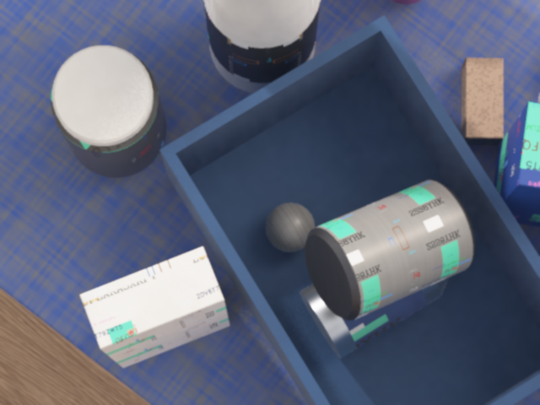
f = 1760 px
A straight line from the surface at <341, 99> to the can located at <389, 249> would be 0.21 m long.
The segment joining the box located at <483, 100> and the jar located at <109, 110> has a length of 0.31 m.
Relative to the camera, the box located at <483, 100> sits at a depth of 1.42 m.
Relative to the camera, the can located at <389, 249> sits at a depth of 1.28 m.
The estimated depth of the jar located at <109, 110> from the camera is 1.31 m.
